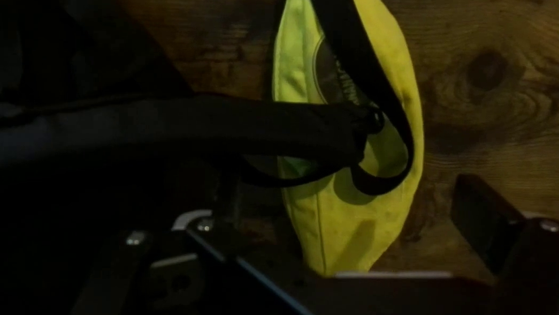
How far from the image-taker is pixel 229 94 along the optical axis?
25.0 cm

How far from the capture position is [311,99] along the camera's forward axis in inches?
8.46

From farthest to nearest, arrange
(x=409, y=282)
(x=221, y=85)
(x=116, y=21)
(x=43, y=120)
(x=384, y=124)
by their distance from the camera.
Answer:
(x=221, y=85), (x=384, y=124), (x=116, y=21), (x=43, y=120), (x=409, y=282)

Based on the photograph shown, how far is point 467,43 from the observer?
0.804 feet

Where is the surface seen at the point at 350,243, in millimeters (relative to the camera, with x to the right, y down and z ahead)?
(42, 51, 235)

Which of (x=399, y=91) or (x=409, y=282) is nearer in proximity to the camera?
(x=409, y=282)

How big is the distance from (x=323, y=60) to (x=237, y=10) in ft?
0.220

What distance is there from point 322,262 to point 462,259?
4.97 inches

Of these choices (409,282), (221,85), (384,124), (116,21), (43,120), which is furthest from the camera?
(221,85)

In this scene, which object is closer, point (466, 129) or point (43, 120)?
point (43, 120)

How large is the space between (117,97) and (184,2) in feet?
0.324

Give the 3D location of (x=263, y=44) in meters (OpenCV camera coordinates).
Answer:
(-0.010, -0.070, 0.241)

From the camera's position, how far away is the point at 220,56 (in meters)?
0.243

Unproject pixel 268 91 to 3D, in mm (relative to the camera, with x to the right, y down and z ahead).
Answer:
(-7, -42, 250)

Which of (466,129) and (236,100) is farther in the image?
(466,129)

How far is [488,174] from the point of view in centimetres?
27.5

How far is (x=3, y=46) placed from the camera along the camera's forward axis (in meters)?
0.168

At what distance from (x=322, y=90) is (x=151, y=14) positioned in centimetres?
11.4

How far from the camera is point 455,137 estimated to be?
26.6 centimetres

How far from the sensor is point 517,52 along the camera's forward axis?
0.248 meters

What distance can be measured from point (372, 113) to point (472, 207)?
0.241ft

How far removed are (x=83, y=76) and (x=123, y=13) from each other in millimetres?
34

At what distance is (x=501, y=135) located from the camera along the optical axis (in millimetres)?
266
